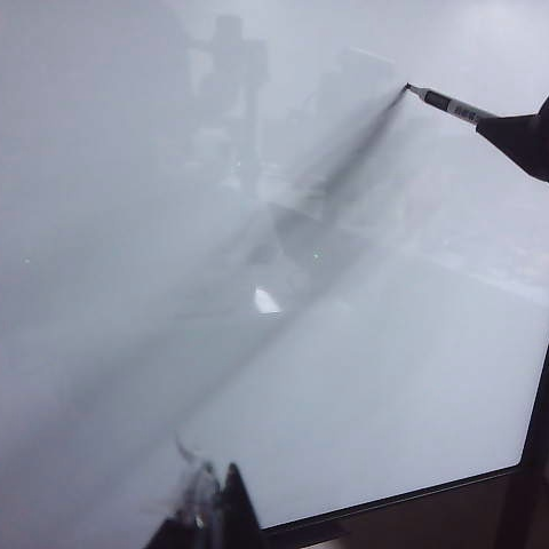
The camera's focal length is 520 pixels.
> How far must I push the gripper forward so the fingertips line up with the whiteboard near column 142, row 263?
Approximately 0.341 meters.
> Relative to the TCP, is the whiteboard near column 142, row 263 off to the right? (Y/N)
N.
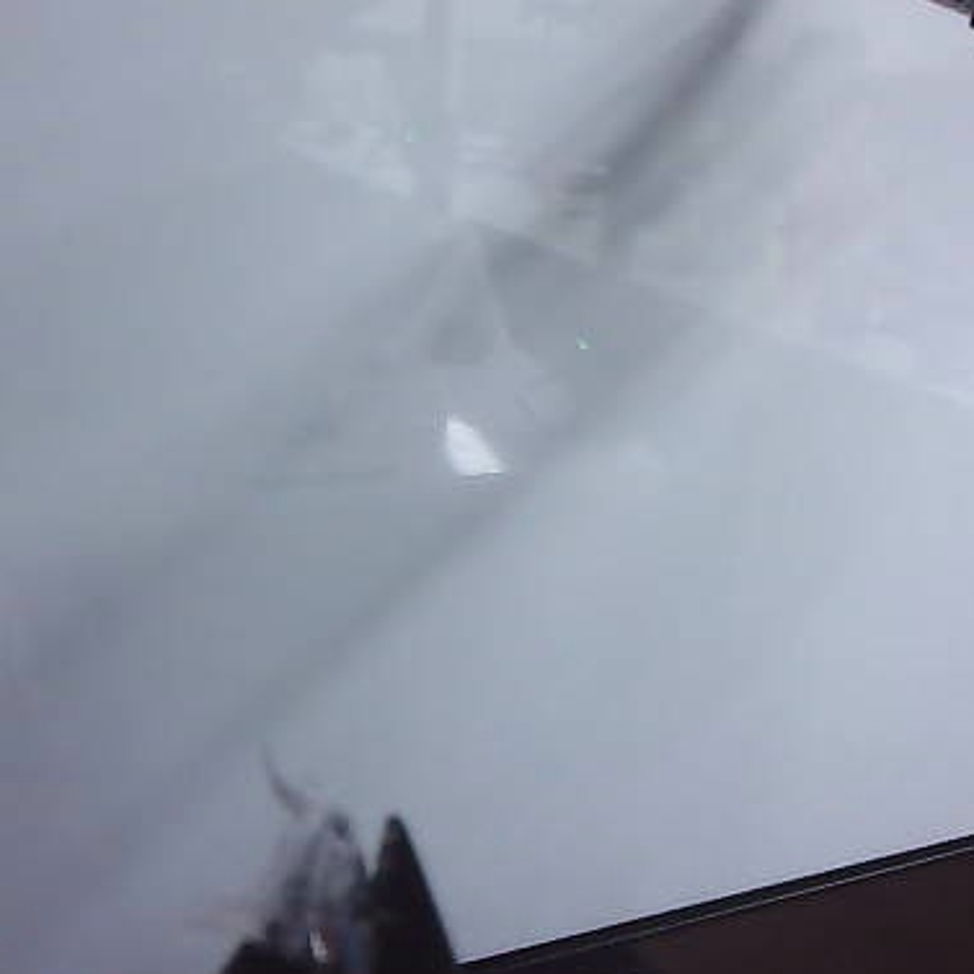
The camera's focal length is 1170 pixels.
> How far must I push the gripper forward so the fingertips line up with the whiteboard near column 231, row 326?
Approximately 0.349 meters.
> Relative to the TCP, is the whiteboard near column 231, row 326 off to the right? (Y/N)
N.
